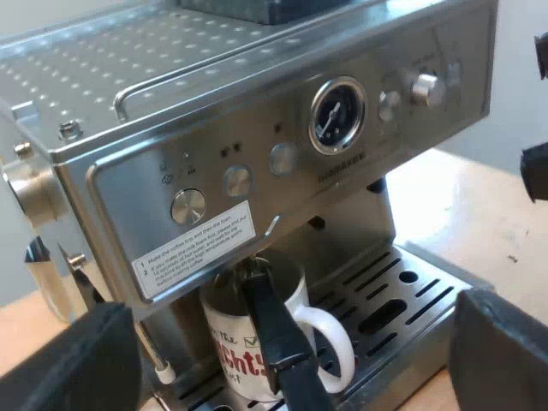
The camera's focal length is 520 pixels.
> Does the drip tray near (x=402, y=287) appear closer to the camera than the espresso machine near (x=257, y=128) in this picture? Write 1 for yes and 0 for no.
0
> How much is the distance from point (x=133, y=348) to the mug near (x=224, y=338)?
26.8 cm
> How far into the scene is the mug near (x=224, y=338), counting from the camera?
37.7 cm
> What is the true 3D distance from point (x=212, y=86) to the drip tray near (x=402, y=287)?
31.8 cm
> Quick one: depth of point (x=133, y=348)?
11.5 cm
